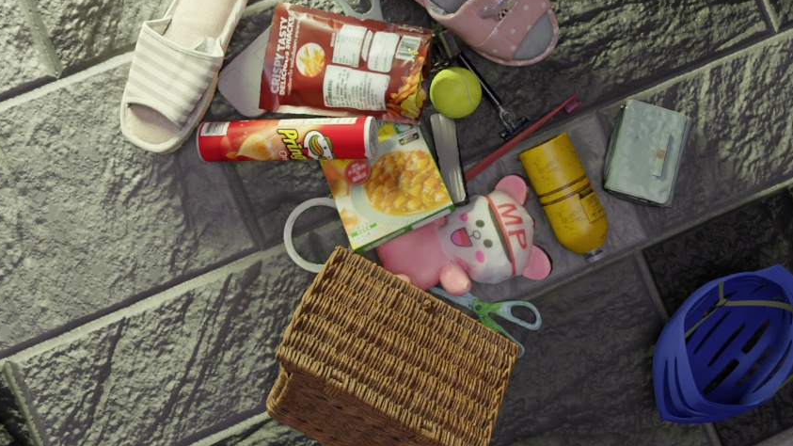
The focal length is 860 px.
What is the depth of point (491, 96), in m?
1.11
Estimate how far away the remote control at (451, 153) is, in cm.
108.7
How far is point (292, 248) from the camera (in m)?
1.09
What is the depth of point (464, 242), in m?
1.04
